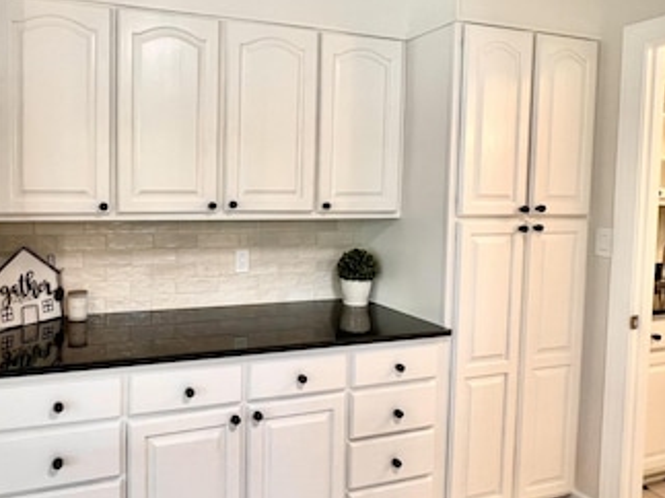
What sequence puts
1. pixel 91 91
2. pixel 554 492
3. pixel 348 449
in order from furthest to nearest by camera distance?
pixel 554 492 > pixel 348 449 > pixel 91 91

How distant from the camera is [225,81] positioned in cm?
215

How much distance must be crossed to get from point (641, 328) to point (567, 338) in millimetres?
290

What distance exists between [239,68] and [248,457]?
5.19 ft

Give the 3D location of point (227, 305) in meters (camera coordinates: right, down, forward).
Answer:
(-0.56, 0.28, 2.60)

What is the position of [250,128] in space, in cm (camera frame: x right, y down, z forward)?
(-38, -53, 223)

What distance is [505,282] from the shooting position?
8.49ft

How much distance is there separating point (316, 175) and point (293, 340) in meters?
0.78

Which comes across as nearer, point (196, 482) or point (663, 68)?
point (196, 482)

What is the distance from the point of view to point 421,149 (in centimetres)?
254

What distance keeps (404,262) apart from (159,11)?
5.28 feet

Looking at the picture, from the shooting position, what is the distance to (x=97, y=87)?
1877 mm

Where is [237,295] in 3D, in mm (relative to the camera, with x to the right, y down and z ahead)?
(-511, 230, 2631)

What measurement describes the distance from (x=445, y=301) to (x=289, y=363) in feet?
2.56

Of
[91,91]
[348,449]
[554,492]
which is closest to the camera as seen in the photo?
[91,91]

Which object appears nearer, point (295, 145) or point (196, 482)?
point (196, 482)

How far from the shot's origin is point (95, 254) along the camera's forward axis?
88.3 inches

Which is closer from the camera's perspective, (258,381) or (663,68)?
(258,381)

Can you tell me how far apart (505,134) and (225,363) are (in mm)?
1581

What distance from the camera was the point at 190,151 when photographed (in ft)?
6.91

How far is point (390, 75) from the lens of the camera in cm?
257

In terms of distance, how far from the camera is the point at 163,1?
1965mm

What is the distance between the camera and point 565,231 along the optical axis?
2725 millimetres
